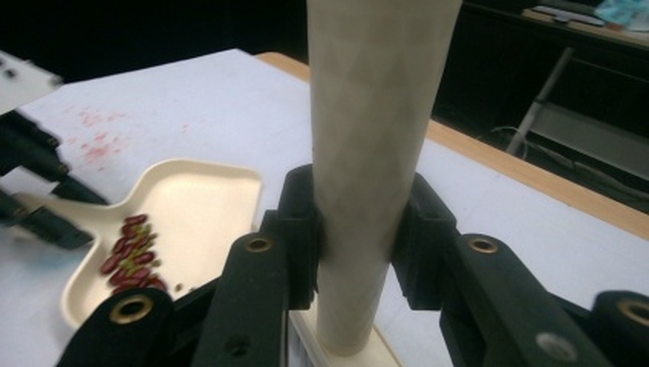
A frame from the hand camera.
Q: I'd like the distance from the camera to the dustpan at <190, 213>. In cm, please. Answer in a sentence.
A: The depth at the dustpan at <190, 213> is 30.1 centimeters.
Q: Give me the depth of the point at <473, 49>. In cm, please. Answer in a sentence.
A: Relative to the camera, the point at <473, 49> sits at a depth of 162.1 centimeters.
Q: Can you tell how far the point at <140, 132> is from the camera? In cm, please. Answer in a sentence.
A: The point at <140, 132> appears at a camera distance of 38.8 centimeters.
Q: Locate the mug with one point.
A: I can't see the mug here.
